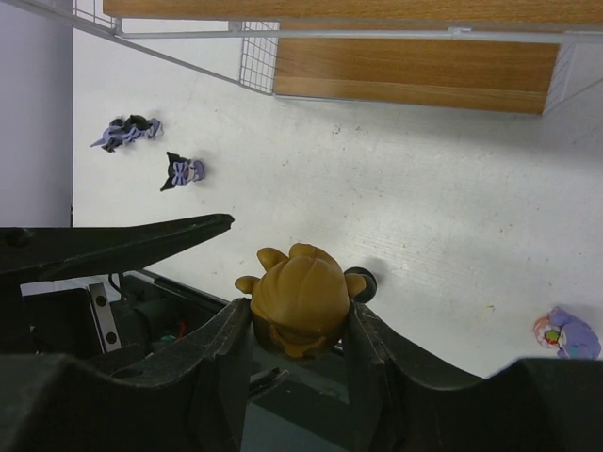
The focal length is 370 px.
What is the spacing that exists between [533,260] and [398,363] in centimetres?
38.7

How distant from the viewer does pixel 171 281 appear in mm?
598

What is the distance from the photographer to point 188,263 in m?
0.576

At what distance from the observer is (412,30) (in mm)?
170

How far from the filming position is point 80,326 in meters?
0.174

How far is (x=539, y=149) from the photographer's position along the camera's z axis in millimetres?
362

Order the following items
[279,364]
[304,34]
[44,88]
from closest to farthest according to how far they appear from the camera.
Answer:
[304,34] < [279,364] < [44,88]

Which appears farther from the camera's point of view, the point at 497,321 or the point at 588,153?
the point at 497,321

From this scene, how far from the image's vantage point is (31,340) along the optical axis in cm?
14.9

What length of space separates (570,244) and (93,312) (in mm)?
415

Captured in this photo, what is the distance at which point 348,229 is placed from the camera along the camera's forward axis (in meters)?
0.459

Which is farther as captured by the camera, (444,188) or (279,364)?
(279,364)

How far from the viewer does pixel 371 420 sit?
0.247 ft

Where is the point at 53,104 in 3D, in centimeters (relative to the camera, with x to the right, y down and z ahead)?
(-42.5, -20.7, 63.3)

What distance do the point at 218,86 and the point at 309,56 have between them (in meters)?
0.141

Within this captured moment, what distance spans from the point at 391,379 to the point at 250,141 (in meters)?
0.459

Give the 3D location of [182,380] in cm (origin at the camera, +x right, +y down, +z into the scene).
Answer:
(-1.7, 2.3, 5.3)

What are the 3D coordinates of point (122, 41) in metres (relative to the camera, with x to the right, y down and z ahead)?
(-0.124, -0.128, 0.257)

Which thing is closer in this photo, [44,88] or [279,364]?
[279,364]

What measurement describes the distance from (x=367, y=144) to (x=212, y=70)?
23.6 centimetres

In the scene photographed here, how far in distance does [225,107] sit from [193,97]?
0.183 feet

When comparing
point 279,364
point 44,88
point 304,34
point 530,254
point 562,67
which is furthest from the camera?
point 44,88

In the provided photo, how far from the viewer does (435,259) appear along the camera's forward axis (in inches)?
16.62
